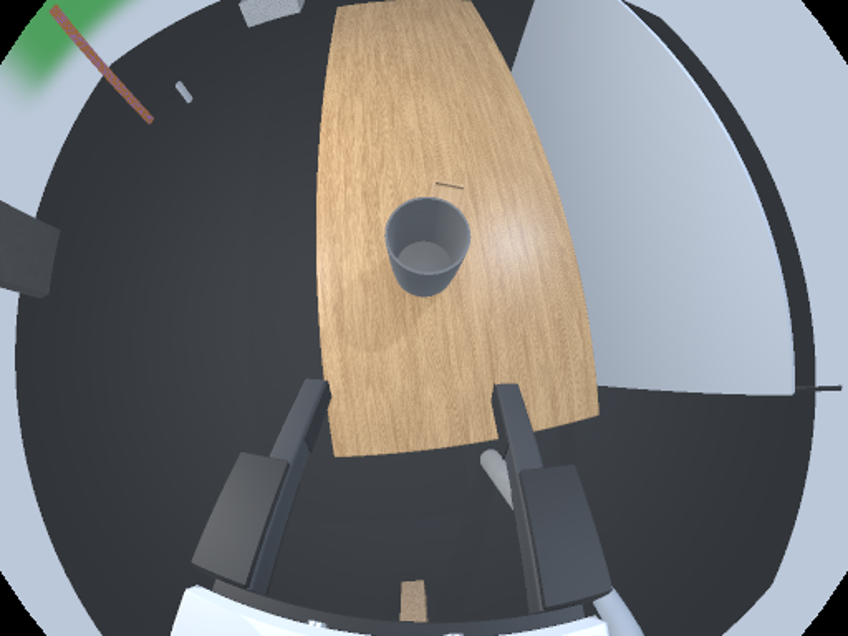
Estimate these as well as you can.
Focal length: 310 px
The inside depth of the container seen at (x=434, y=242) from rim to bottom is 0.146 metres.
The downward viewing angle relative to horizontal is 81°.
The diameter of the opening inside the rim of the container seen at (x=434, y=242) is 0.106 metres.
